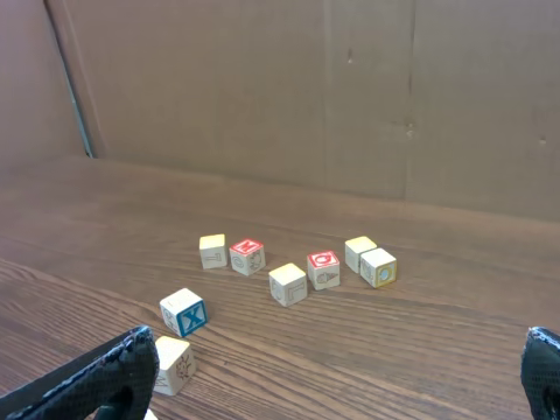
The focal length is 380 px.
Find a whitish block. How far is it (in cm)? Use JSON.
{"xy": [173, 349], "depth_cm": 31.0}
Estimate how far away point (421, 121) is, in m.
0.59
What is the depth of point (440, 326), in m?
0.37
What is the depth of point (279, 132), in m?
0.71
